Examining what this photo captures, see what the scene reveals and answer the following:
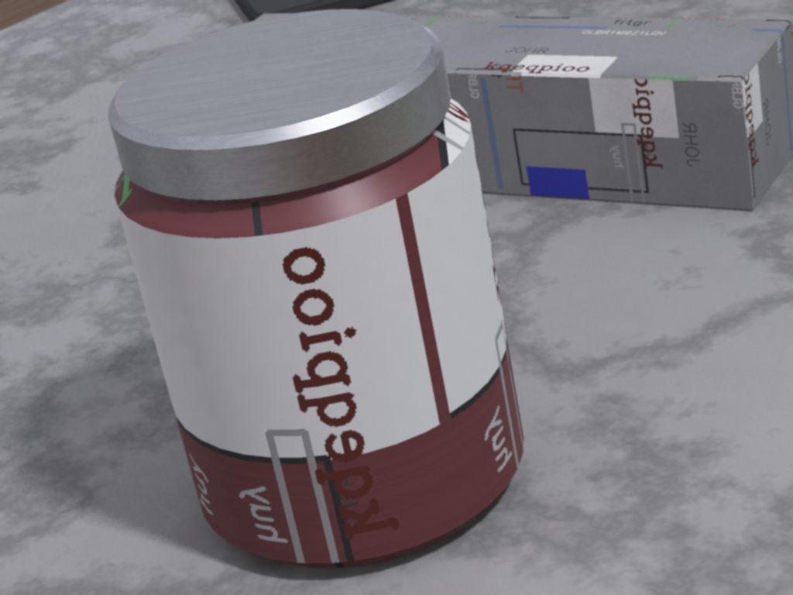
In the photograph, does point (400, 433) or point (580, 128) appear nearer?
point (400, 433)

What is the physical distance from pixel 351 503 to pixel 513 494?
47mm

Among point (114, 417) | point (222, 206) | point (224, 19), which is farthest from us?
point (224, 19)

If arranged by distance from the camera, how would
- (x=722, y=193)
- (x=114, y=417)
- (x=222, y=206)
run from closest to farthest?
(x=222, y=206) < (x=114, y=417) < (x=722, y=193)

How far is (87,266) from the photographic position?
564 mm

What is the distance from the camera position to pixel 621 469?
41.3cm

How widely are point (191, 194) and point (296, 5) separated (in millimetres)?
386

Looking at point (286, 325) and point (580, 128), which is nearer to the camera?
point (286, 325)

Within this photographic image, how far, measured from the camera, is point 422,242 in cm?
36.5

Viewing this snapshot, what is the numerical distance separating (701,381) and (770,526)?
0.06m

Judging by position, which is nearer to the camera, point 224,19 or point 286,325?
point 286,325

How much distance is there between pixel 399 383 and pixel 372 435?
13 mm

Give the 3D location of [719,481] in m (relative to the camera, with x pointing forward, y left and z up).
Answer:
(0.402, -0.073, -0.042)

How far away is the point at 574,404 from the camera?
441mm

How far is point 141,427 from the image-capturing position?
46.9 cm

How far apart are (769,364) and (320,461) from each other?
0.417 feet

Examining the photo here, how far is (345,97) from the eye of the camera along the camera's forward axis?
356 millimetres

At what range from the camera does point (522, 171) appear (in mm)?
547

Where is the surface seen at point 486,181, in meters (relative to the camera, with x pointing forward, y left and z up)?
(0.556, -0.028, 0.036)

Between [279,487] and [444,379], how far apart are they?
43 millimetres

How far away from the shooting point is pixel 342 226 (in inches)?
13.94

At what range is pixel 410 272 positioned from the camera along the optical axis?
0.36 metres

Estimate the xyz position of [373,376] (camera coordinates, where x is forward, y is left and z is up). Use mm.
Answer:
(370, 5, -16)
